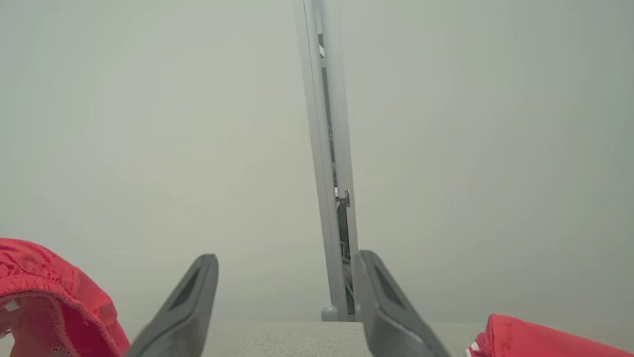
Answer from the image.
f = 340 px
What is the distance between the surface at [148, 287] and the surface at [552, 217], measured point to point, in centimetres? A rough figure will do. approximately 90 centimetres
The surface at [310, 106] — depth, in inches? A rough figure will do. approximately 27 inches
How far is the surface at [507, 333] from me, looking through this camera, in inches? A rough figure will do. approximately 13 inches
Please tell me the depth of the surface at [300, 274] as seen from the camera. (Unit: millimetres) approximately 744 millimetres
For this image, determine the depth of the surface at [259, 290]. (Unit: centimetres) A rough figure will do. approximately 77 centimetres
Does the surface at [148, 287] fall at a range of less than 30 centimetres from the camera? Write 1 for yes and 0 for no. 0
